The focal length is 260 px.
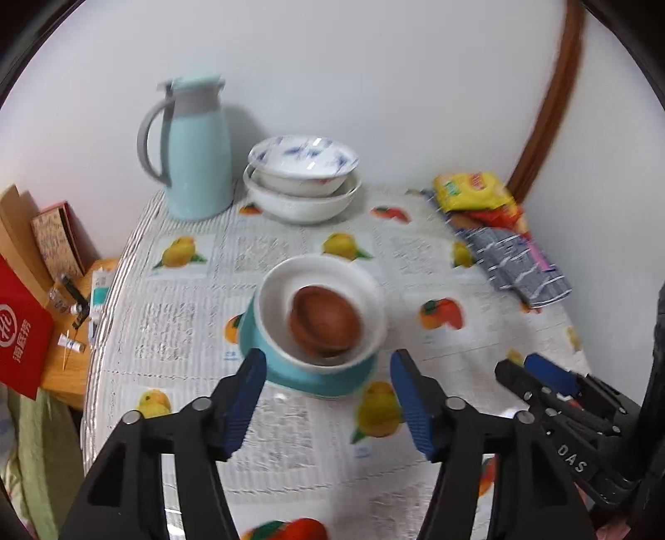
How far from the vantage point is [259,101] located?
1.204 feet

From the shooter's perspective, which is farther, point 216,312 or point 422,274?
point 422,274

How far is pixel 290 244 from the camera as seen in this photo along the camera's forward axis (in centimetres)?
37.4

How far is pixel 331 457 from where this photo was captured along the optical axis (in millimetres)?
207

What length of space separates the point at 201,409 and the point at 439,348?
0.991ft

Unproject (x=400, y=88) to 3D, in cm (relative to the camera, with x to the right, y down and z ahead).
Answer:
(14.8, -41.0, 38.6)

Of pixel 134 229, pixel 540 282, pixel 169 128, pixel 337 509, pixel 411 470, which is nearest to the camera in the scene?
pixel 337 509

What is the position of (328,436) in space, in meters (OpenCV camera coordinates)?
(0.000, 0.144, 0.221)

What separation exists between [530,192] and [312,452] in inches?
34.50

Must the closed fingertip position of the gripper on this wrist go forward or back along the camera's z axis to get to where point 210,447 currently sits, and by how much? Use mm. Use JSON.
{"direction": "back", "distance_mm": 71}

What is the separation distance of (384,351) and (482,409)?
0.513 feet

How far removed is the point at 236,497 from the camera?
165 millimetres

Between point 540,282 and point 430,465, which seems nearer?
point 430,465

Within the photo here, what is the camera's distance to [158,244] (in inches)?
13.08

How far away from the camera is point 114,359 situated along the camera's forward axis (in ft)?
0.705

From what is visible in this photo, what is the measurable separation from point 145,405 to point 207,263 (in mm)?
207

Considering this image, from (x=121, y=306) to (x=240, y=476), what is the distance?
25.7 cm

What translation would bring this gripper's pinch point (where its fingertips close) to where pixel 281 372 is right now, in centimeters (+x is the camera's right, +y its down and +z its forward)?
(-4.4, 4.4, 9.8)

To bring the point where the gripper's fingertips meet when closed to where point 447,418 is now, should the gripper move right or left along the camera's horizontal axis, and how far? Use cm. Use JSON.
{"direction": "right", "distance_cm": 3.9}

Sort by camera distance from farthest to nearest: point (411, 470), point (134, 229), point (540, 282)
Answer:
point (540, 282) > point (134, 229) > point (411, 470)

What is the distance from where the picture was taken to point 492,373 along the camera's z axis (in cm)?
29.1

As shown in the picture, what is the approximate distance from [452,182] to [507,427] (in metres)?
0.561

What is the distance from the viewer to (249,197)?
440 mm

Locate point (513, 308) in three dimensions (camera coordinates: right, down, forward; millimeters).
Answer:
(337, 36, 376)

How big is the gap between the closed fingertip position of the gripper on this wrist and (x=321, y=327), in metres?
0.112

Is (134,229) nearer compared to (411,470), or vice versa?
(411,470)

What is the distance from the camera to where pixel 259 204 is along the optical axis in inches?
14.48
